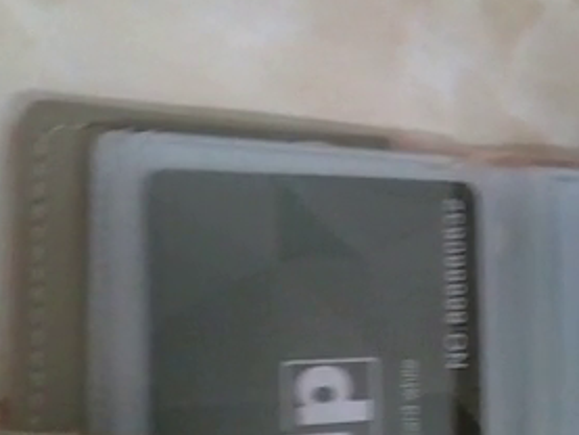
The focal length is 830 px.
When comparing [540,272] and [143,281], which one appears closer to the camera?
[143,281]

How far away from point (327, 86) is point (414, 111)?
0.055ft

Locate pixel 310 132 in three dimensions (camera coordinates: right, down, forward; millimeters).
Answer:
(4, -13, 137)

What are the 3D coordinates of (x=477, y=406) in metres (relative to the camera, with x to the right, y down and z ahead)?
(0.031, 0.031, 0.131)

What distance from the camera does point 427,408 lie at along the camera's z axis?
128 millimetres

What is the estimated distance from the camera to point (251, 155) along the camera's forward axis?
0.413 feet

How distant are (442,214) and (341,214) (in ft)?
0.06

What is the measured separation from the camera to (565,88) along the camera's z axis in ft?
0.52

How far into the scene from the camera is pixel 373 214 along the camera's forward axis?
12.9cm

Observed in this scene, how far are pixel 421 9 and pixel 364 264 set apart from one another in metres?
0.05

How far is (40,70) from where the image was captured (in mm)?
123

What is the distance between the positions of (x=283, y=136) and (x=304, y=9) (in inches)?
0.86

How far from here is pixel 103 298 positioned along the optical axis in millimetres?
120

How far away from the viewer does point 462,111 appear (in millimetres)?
149

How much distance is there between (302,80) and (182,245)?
0.119 ft

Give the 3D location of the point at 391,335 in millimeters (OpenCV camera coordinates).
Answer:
(16, 19, 128)

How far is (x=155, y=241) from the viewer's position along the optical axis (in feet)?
0.39

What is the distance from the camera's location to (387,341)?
12.7 cm

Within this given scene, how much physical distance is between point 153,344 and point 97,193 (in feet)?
0.08
